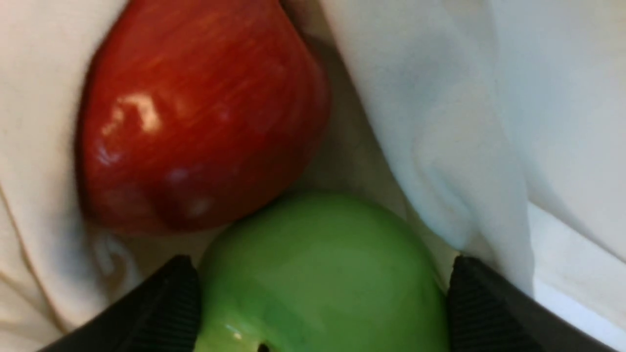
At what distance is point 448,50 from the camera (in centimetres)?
9.9

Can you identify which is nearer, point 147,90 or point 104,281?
point 147,90

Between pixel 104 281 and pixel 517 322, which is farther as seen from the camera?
pixel 104 281

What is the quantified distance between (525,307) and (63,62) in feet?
0.336

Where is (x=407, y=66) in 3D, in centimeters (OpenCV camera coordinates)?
(2.0, -2.5, 9.8)

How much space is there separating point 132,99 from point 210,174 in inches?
0.84

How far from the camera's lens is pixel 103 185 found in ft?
0.308

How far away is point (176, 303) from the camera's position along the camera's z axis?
101mm

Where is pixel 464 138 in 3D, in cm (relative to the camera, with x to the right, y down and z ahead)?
(3.5, -1.0, 10.3)

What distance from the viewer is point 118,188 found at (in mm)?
95

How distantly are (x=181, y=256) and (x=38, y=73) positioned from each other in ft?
0.177

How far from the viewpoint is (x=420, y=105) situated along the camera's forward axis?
102 millimetres

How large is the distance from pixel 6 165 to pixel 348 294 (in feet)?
0.253

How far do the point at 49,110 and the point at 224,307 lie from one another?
0.055 metres

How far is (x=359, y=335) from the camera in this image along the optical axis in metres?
0.096

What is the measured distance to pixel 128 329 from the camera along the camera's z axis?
0.266 ft

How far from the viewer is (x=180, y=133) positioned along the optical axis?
0.091m

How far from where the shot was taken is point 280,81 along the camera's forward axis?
0.304 ft

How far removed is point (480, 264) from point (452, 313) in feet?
0.051

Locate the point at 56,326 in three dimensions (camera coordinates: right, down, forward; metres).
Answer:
(-0.065, 0.037, 0.112)
